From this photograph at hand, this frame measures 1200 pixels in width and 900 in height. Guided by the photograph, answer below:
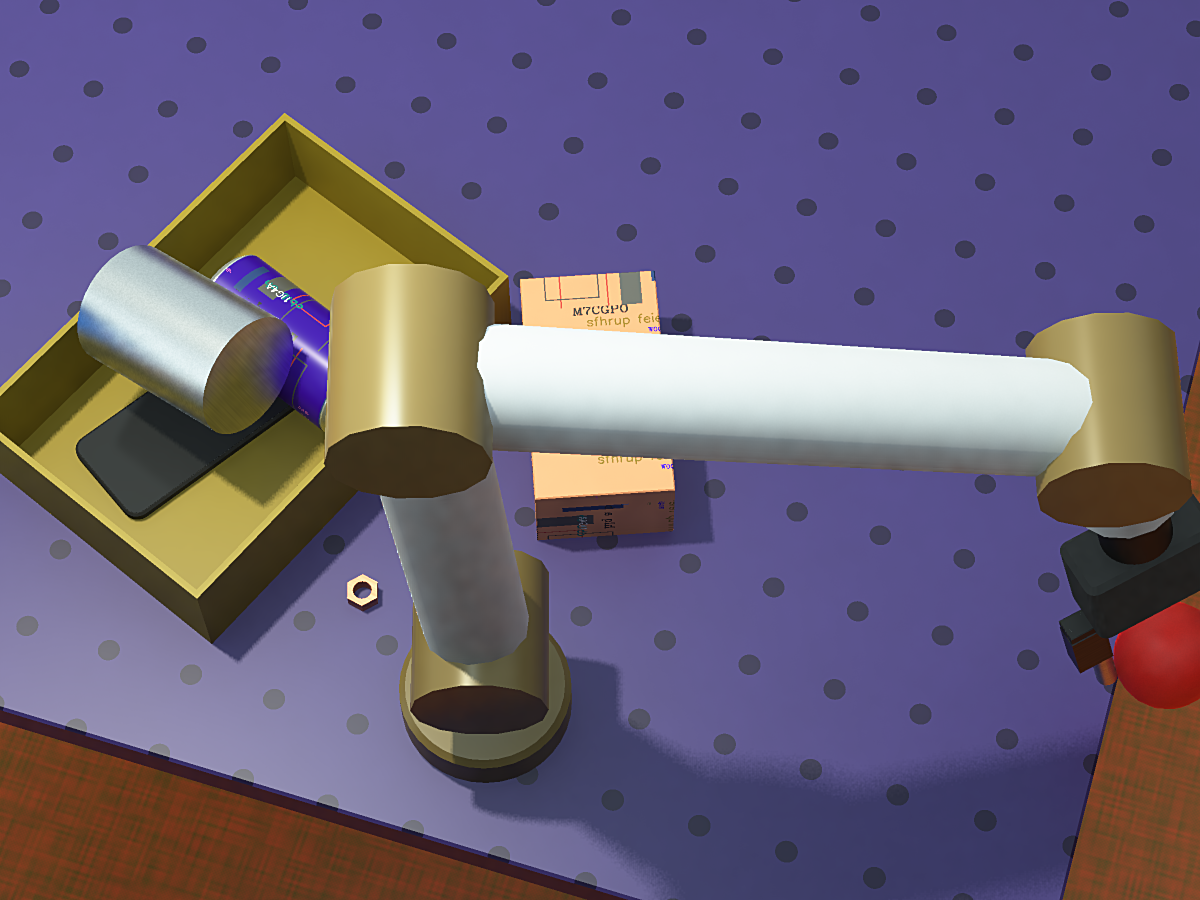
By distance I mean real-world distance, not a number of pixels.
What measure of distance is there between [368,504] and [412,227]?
0.625 feet

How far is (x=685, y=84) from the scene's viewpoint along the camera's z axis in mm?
2041

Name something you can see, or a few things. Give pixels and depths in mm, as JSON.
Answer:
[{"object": "mug", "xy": [185, 338], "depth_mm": 1794}]

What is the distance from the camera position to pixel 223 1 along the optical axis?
2.07 m

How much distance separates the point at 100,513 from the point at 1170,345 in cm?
68.5

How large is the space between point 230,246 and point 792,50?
0.43 m

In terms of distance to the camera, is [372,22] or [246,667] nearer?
[246,667]

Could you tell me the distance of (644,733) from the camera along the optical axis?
1825 millimetres

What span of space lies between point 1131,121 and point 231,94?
0.64m

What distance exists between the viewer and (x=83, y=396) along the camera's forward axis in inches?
75.94

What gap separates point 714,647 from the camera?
1.85m

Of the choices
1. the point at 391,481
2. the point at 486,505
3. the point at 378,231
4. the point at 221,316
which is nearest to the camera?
the point at 391,481

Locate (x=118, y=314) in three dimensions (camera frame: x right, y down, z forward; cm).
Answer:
(-30.6, -8.6, 181.9)

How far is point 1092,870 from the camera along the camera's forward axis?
2.44m

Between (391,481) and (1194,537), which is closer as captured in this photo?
(391,481)

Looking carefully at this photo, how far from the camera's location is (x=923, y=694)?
183.6 cm

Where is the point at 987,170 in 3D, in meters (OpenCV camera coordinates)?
(0.272, -0.196, 2.009)

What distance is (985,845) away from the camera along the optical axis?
179.1cm
